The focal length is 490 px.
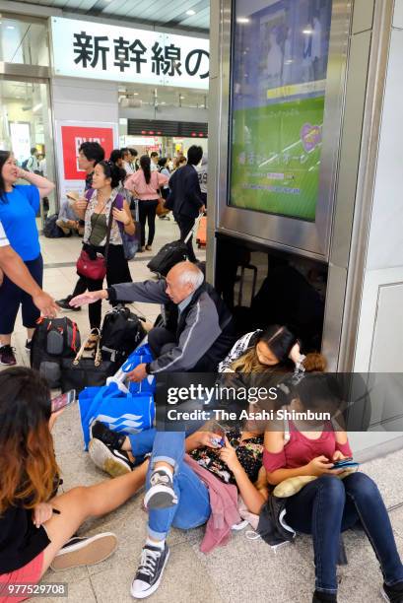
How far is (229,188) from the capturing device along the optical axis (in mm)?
3111

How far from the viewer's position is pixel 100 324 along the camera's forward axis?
427 centimetres

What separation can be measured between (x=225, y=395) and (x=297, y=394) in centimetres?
49

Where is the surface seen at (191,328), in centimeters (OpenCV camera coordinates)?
(-5, 14, 252)

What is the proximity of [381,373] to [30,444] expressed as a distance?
1.77m

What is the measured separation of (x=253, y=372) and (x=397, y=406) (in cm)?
102

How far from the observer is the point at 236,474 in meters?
2.08

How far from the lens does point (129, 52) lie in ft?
28.7

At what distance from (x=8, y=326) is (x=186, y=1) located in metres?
8.21

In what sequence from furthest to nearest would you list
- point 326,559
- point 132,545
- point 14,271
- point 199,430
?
point 14,271
point 199,430
point 132,545
point 326,559

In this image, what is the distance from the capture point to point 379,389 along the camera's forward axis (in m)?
2.60

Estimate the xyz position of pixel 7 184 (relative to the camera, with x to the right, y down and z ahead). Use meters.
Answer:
(-1.34, -0.81, 3.36)

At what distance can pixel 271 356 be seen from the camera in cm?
226

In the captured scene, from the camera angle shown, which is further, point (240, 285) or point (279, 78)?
point (240, 285)

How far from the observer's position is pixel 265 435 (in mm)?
2094

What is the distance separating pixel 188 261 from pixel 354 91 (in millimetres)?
1189

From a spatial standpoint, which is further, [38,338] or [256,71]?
[38,338]

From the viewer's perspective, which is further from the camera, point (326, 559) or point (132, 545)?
point (132, 545)

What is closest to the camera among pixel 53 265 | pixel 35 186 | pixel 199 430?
pixel 199 430

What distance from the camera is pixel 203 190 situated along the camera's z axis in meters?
7.79

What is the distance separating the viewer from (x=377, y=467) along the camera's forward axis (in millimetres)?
2592

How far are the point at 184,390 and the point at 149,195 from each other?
591cm

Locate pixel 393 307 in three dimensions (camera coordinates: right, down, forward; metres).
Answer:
(0.94, 0.03, 2.38)
